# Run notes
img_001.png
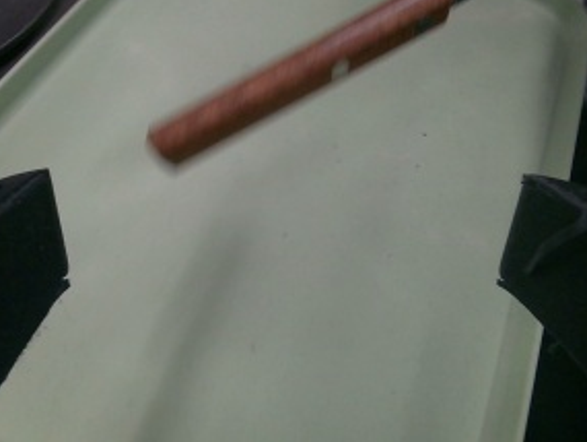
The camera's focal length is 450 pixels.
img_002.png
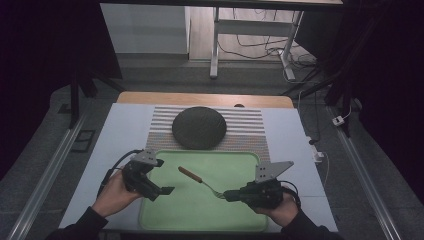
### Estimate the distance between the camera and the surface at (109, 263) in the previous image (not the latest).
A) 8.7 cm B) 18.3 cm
B) 18.3 cm

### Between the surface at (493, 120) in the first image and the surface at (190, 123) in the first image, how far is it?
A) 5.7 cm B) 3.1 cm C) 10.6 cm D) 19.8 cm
D) 19.8 cm

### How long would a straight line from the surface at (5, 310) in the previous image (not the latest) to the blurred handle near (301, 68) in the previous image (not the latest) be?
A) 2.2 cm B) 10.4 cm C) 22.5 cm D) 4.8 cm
B) 10.4 cm

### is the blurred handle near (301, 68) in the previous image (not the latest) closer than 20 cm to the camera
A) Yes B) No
A) Yes

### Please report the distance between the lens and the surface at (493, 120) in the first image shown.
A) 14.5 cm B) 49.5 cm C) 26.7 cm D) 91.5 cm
C) 26.7 cm

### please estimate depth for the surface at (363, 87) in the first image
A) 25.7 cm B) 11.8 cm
A) 25.7 cm

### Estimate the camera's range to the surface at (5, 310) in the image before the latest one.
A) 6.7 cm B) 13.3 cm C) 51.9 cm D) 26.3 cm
A) 6.7 cm

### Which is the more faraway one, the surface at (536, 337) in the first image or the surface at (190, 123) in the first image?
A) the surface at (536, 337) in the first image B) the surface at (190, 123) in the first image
A) the surface at (536, 337) in the first image

